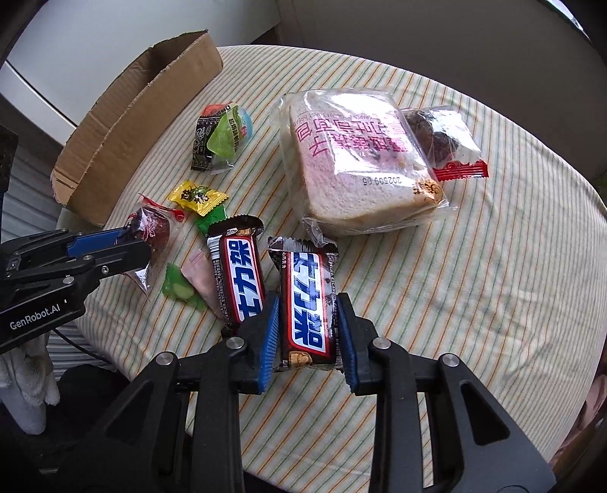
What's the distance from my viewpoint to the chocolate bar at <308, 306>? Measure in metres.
around 0.103 m

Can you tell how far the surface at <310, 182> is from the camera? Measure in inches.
around 4.6 in

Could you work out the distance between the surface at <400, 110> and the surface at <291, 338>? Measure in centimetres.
around 15.5 cm

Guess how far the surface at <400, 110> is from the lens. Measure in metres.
around 0.133 m

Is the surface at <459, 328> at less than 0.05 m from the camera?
nope

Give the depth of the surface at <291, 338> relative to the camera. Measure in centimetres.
around 9.4 cm

